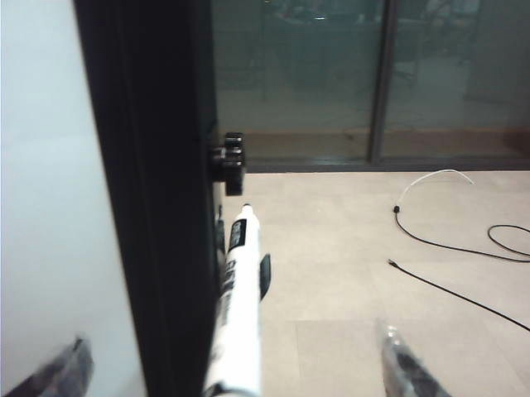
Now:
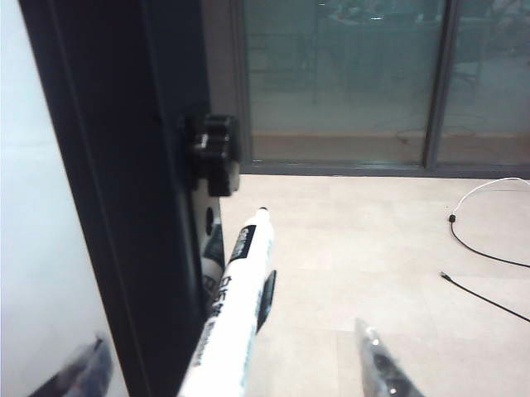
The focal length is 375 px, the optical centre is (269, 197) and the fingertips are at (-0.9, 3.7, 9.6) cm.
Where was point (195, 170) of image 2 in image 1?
[215, 176]
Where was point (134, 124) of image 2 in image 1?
[177, 142]
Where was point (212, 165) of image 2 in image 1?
[231, 171]
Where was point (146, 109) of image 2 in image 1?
[188, 131]
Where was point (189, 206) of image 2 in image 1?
[211, 203]
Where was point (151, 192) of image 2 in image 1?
[186, 193]
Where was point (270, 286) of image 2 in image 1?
[266, 266]
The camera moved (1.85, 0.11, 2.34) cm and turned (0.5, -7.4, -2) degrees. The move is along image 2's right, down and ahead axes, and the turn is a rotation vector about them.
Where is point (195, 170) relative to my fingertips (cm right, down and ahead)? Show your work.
Match in image 1: (215, 176)
Lens distortion: small
With the camera's turn undone = (215, 176) rotated by (-0.5, 7.4, 2) degrees = (265, 178)
Disparity in x = 265 − 195 = 70 px
Pixels from centre = 265 − 269 = -4 px
Depth = (focal length × move right − pixels from centre × move ahead) / disparity = (375 × 1.85 − (-4) × 2.34) / 70 = (693.75 − (-9.36)) / 70 = 703.11 / 70 = 10.0 cm
Right of the camera = (x − centre x) × depth / focal length = (195 − 269) × 10.0 / 375 = -2.0 cm
Down from the camera = (y − centre y) × depth / focal length = (170 − 197) × 10.0 / 375 = -0.7 cm
From the fingertips = (right, down, depth) − fingertips = (-2.0, -0.7, 10.0) − (-0.9, 3.7, 9.6) = (-1.1, -4.4, 0.4) cm
Between the fingers? no
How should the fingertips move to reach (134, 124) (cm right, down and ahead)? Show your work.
Match in image 1: (177, 142)
Lens distortion: small
With the camera's turn undone = (177, 142) rotated by (-0.5, 7.4, 2) degrees = (229, 144)
Disparity in x = 229 − 134 = 95 px
Pixels from centre = 229 − 269 = -40 px
Depth = (focal length × move right − pixels from centre × move ahead) / disparity = (375 × 1.85 − (-40) × 2.34) / 95 = (693.75 − (-93.6)) / 95 = 787.35 / 95 = 8.3 cm
Right of the camera = (x − centre x) × depth / focal length = (134 − 269) × 8.3 / 375 = -3.0 cm
Down from the camera = (y − centre y) × depth / focal length = (124 − 197) × 8.3 / 375 = -1.6 cm
From the fingertips = (right, down, depth) − fingertips = (-3.0, -1.6, 8.3) − (-0.9, 3.7, 9.6) = (-2.1, -5.3, -1.3) cm
Between the fingers? no
